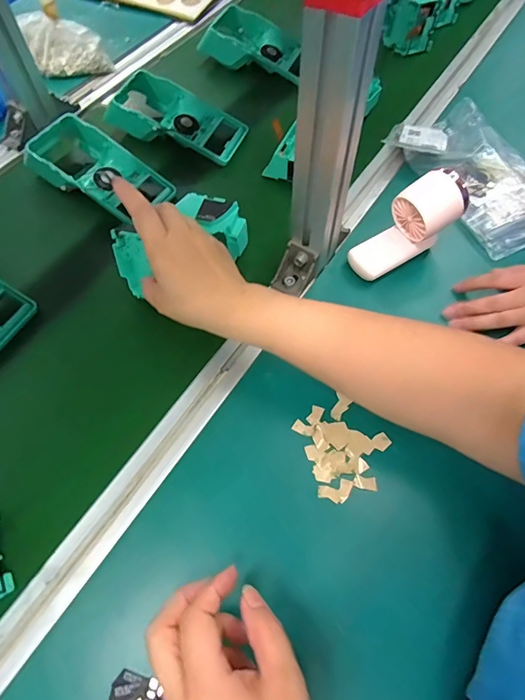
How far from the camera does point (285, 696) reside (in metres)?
0.236

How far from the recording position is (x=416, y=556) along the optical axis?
37.5cm

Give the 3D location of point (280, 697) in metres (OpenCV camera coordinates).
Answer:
(0.010, 0.190, 0.235)

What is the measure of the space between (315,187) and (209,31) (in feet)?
1.435

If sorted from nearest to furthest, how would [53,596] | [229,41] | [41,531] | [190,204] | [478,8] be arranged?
[53,596] → [41,531] → [190,204] → [229,41] → [478,8]

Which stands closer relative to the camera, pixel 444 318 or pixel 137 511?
pixel 137 511

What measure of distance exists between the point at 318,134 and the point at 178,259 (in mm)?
151

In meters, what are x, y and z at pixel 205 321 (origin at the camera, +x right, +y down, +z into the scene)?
(-0.049, -0.025, 0.367)

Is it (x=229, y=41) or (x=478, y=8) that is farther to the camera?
(x=478, y=8)

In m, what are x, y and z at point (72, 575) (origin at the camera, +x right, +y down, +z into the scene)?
(-0.156, 0.185, 0.353)

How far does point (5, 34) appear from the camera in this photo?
0.507 m

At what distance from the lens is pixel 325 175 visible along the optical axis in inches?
14.68

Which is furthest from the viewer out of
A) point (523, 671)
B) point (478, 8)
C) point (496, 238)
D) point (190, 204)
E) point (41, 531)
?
point (478, 8)

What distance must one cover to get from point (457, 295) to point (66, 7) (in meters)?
0.836

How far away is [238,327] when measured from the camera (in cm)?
36.1

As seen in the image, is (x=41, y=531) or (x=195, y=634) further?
(x=41, y=531)

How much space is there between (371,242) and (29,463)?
0.417 meters

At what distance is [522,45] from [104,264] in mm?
891

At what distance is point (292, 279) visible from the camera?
1.551 feet

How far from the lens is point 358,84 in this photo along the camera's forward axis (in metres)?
0.311

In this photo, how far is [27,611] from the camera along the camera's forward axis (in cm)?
33.9

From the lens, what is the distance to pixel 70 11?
2.479 ft

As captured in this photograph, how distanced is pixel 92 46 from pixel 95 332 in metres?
0.500
